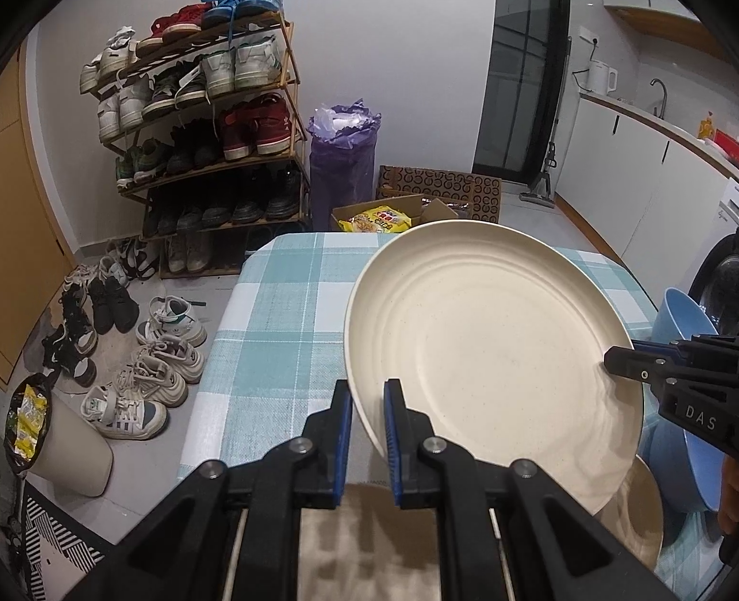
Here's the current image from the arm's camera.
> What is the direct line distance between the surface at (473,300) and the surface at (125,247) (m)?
A straight line from the surface at (473,300) to the surface at (125,247) would be 1.380 m long.
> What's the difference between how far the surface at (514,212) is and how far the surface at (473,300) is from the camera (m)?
The depth of the surface at (514,212) exceeds that of the surface at (473,300) by 1.377 m.
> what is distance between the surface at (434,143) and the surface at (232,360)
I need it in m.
The surface at (232,360) lies at a distance from the surface at (434,143) of about 1.009 m.
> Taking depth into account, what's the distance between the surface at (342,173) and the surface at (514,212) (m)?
Measured point to point, the surface at (342,173) and the surface at (514,212) are 1.264 m apart.
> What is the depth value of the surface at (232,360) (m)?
From the viewpoint of this photo, the surface at (232,360) is 0.260 m away.
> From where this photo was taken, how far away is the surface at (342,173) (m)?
Measured from the camera, the surface at (342,173) is 0.720 m away.
